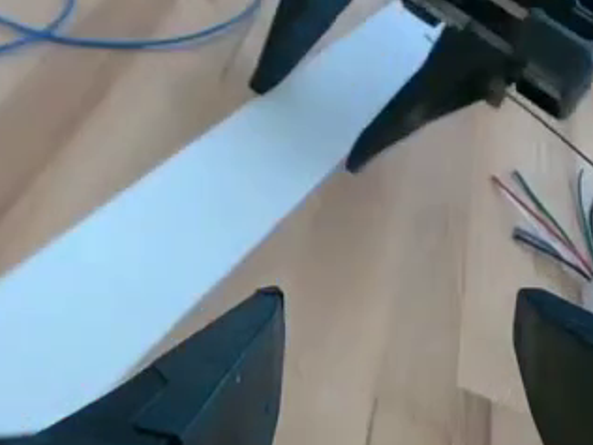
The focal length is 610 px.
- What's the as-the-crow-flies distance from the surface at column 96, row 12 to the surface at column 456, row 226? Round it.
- 21 centimetres.
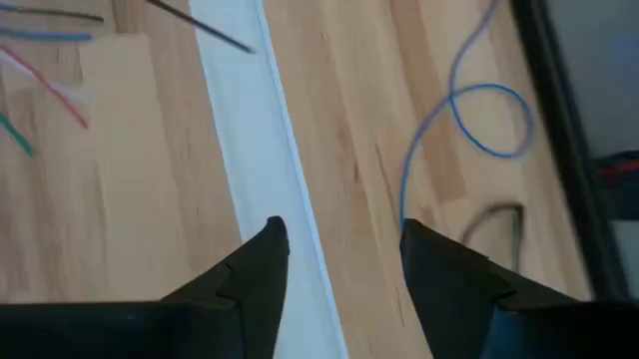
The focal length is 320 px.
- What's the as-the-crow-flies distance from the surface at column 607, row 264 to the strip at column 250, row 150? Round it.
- 32 centimetres.
